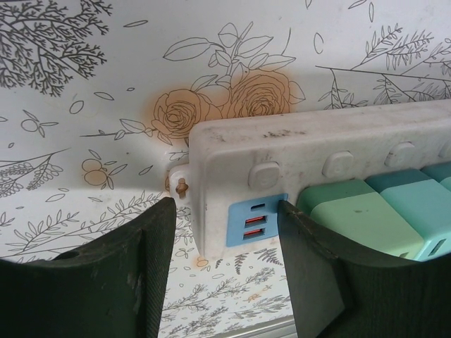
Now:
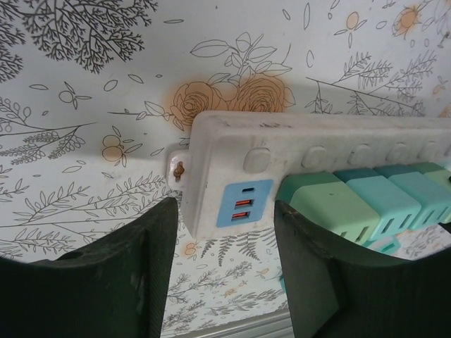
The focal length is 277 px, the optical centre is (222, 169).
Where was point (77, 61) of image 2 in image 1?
[31, 86]
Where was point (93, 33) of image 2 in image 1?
[42, 52]
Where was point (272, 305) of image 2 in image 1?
hidden
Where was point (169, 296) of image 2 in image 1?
[187, 304]
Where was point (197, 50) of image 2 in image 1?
[171, 53]
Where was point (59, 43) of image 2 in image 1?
[6, 69]
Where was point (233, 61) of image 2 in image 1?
[219, 60]
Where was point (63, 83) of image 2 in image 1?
[22, 112]
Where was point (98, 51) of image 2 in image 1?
[53, 71]
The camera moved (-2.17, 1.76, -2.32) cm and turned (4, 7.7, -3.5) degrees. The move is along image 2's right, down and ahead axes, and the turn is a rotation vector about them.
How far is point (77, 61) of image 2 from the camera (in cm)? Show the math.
Same point in image 1: (31, 86)
Lens distortion: small
Corrected for the turn = (31, 86) rotated by (-4, -7.7, 3.5) degrees = (-19, 85)
Parallax in x = -19 - 77 = -96 px
Pixels from centre = -19 - 222 = -241 px
Depth = (focal length · move right - pixels from centre · move ahead) / parallax = (277 · (-2.17) - (-241) · (-2.32)) / (-96) = (-601.09 - 559.12) / (-96) = -1160.21 / (-96) = 12.1 cm
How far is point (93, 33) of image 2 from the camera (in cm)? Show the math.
Same point in image 1: (42, 52)
Lens distortion: small
Corrected for the turn = (42, 52) rotated by (-4, -7.7, 3.5) degrees = (-2, 51)
Parallax in x = -2 - 93 = -95 px
Pixels from centre = -2 - 222 = -224 px
Depth = (focal length · move right - pixels from centre · move ahead) / parallax = (277 · (-2.17) - (-224) · (-2.32)) / (-95) = (-601.09 - 519.68) / (-95) = -1120.77 / (-95) = 11.8 cm
